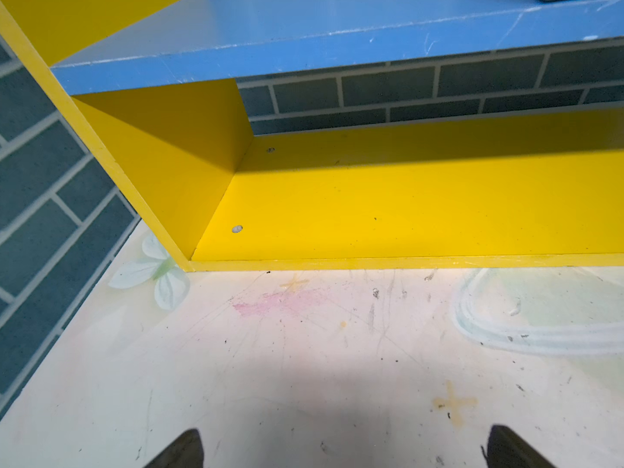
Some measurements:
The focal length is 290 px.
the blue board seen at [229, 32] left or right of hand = Left.
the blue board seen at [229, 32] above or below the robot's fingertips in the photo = Above.
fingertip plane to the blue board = 120 mm.
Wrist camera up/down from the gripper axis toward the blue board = Up.
